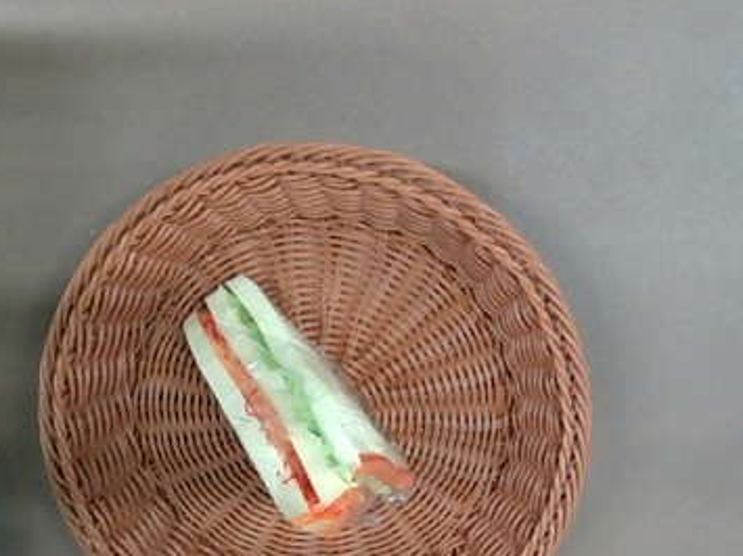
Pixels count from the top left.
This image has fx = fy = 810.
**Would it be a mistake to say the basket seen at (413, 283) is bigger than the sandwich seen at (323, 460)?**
no

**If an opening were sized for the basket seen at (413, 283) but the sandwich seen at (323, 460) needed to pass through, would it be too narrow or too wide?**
too wide

